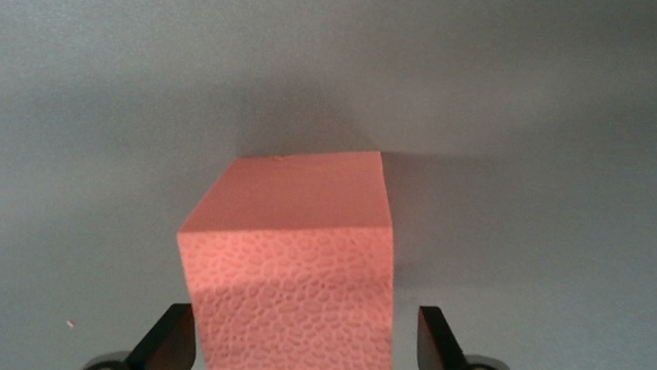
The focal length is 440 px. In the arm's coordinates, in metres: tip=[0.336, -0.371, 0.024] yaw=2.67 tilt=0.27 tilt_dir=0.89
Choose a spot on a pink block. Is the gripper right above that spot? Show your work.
Pink block: at (285, 244)
Spot straight below the gripper: (313, 282)
Error right in the image ≈ 0.001 m
Error up in the image ≈ 0.055 m
Image right, in the arm's axes = (cos(yaw), sin(yaw)) = (cos(2.67), sin(2.67)) = (-0.891, 0.454)
Image up, in the arm's axes = (-sin(yaw), cos(yaw)) = (-0.454, -0.891)
Move = error right · image right + error up · image up = 0.001 · (-0.891, 0.454) + 0.055 · (-0.454, -0.891) = (-0.026, -0.049) m
New position = tip + move = (0.336, -0.371) + (-0.026, -0.049) = (0.310, -0.420) m
Length of the move = √((-0.026)² + (-0.049)²) = 0.055 m
Lined up (within 0.02 m)? 0.055 ≥ 0.02, so no
